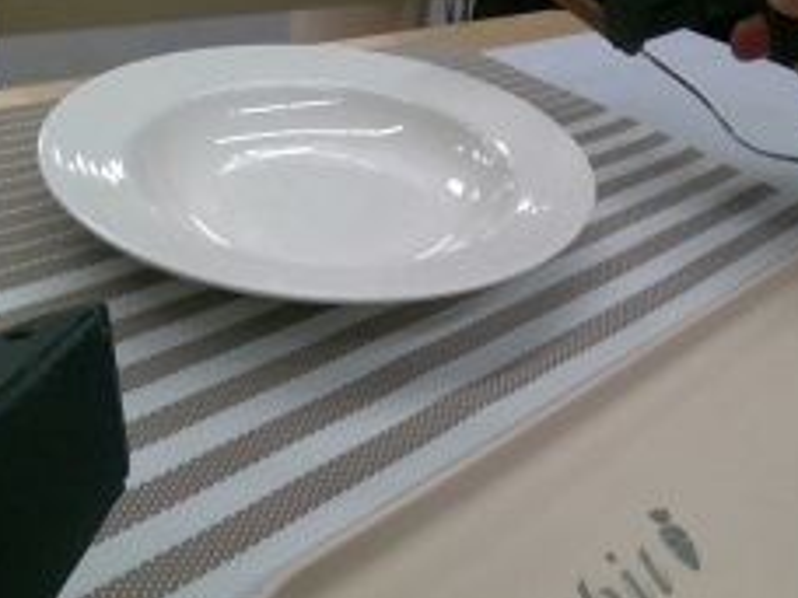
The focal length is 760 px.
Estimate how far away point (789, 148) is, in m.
0.454
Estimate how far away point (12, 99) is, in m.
0.416
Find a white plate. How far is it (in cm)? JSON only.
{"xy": [306, 173], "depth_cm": 33.7}
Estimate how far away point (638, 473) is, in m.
0.224
